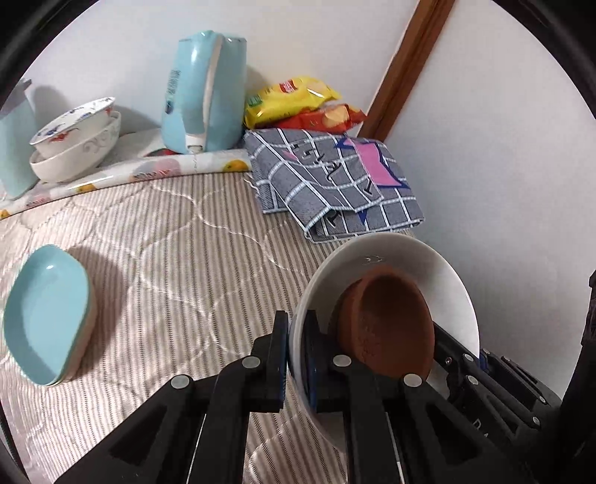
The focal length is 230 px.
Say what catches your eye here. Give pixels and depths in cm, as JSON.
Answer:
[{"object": "light blue kettle", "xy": [205, 93], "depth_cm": 20.6}, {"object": "folded grey checked cloth", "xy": [335, 179], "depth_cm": 32.2}, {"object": "white bowl", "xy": [402, 261], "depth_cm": 13.4}, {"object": "brown bowl", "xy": [387, 328], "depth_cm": 12.6}]

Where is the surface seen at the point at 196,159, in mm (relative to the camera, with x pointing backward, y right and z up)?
(-289, -141, 144)

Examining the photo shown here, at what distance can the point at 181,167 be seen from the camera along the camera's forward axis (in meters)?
0.283

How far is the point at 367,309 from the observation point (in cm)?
12.1

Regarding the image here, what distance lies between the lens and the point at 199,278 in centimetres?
23.0

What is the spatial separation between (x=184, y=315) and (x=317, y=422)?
176 mm

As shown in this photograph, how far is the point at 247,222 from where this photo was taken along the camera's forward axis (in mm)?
288

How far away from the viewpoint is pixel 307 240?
0.977 ft

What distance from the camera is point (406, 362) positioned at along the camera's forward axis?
0.114 metres

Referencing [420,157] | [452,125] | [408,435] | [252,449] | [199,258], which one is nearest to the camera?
[408,435]

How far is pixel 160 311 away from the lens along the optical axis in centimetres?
19.9

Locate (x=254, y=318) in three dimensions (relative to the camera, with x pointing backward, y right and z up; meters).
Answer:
(-0.224, -0.040, -0.060)

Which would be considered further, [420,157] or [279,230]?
[420,157]

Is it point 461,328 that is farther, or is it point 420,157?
point 420,157

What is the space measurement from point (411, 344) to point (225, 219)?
248 mm

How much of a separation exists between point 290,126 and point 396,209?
0.239 metres

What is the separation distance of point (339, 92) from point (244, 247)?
0.459 m

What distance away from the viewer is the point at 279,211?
0.989ft
